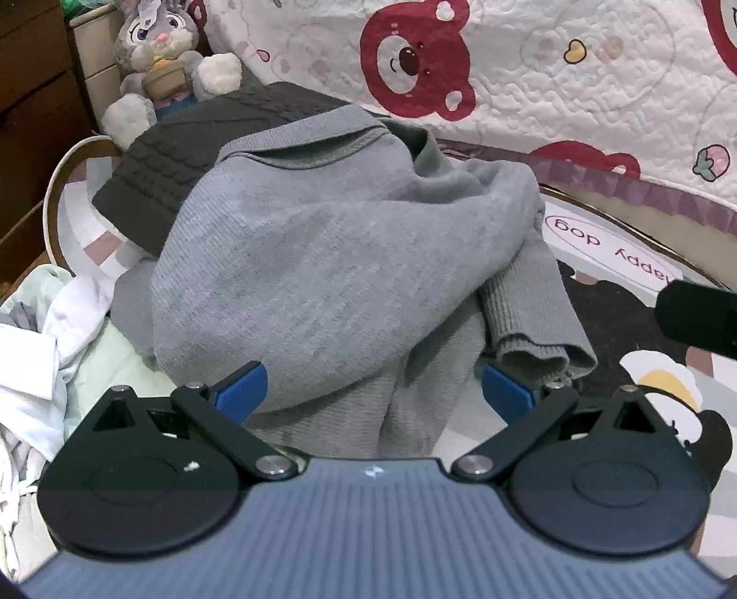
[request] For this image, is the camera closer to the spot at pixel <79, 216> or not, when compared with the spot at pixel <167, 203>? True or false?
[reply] false
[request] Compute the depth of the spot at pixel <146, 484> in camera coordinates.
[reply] 48 millimetres
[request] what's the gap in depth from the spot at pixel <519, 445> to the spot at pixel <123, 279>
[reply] 267 millimetres
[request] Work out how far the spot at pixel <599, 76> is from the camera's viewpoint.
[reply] 354 millimetres
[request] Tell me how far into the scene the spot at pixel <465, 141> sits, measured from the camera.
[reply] 548 millimetres
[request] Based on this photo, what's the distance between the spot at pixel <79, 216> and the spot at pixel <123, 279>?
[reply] 237 millimetres
